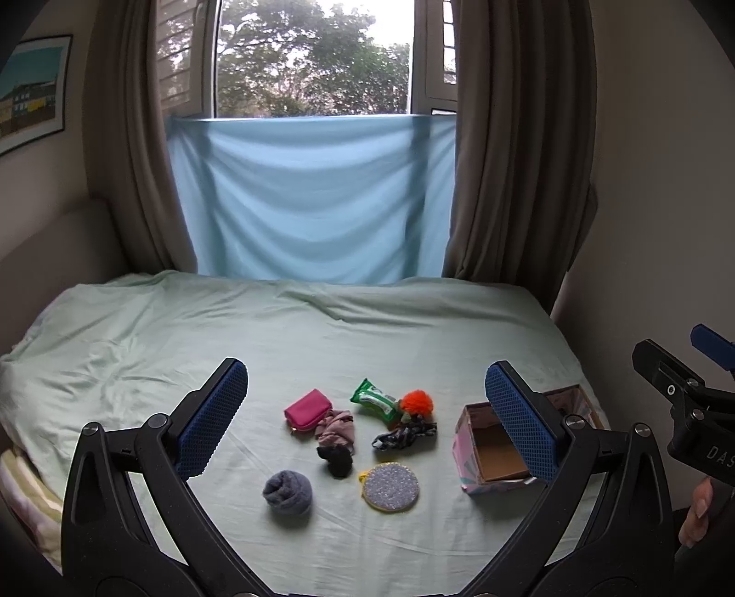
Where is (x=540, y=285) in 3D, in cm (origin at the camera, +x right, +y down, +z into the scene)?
(75.1, 0.3, 105.4)

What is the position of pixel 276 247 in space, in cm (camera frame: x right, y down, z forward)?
(-40.0, -16.4, 120.4)

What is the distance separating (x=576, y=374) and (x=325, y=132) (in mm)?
1186

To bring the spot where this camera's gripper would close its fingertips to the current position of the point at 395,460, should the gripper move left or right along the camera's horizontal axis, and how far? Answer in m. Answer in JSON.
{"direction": "right", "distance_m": 0.058}

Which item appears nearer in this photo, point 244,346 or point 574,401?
point 574,401

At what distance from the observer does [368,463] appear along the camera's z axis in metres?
0.488

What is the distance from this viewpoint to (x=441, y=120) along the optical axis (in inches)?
36.56

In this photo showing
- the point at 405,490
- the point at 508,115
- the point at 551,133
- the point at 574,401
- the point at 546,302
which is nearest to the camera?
the point at 405,490

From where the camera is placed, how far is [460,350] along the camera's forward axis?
756 mm

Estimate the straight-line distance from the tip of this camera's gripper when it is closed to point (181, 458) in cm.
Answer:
9.2

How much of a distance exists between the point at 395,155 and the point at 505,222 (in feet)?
1.579

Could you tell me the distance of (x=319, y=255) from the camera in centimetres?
122.4

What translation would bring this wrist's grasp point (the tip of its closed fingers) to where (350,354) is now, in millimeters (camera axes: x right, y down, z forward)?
(-44, 154, 618)

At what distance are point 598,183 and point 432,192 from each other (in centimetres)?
68.0

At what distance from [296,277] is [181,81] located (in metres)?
1.109

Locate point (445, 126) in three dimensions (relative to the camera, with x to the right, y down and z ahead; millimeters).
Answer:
(304, -609, 942)

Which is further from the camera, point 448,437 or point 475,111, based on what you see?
point 475,111

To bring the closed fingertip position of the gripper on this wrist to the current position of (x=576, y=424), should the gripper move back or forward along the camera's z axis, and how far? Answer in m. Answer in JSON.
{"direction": "back", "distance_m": 0.068}

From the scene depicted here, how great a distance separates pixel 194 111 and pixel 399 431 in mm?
1381

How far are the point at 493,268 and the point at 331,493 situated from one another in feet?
3.053

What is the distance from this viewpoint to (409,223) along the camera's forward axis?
1.151 meters

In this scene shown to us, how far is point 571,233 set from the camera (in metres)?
0.864

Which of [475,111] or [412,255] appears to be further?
[412,255]

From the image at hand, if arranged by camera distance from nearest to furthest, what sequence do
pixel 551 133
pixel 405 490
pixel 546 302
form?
1. pixel 405 490
2. pixel 551 133
3. pixel 546 302

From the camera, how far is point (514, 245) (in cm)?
99.0

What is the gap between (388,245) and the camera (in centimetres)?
120.3

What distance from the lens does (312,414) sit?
548mm
